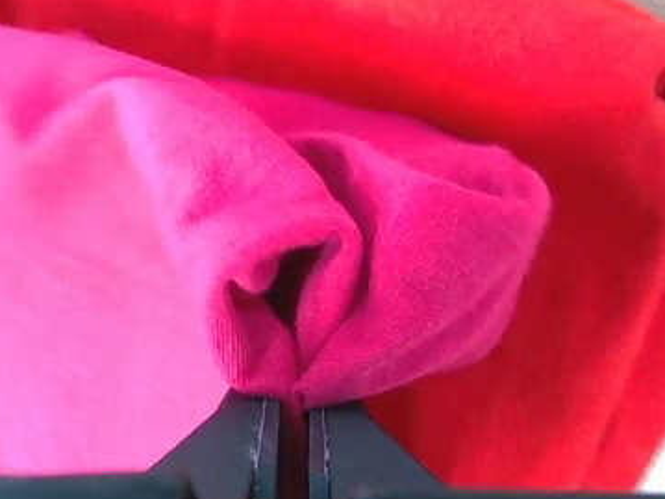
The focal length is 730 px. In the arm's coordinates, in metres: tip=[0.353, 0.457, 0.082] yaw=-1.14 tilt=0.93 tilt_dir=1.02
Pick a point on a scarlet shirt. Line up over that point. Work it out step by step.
Scarlet shirt: pixel (569, 216)
Spot straight below the gripper: (429, 331)
Gap right in the picture ≈ 0.043 m
Gap up in the picture ≈ 0.033 m
Picture right, in the arm's axes = (cos(yaw), sin(yaw)) = (cos(-1.14), sin(-1.14)) = (0.418, -0.909)
Picture up, in the arm's axes = (-sin(yaw), cos(yaw)) = (0.909, 0.418)
Move = gap right * picture right + gap up * picture up = 0.043 * (0.418, -0.909) + 0.033 * (0.909, 0.418) = (0.048, -0.025) m
New position = tip + move = (0.353, 0.457) + (0.048, -0.025) = (0.401, 0.432) m
Distance to move = sqrt(0.048^2 + (-0.025)^2) = 0.054 m
Lined up before moving (within 0.02 m)? 0.054 >= 0.02, so no
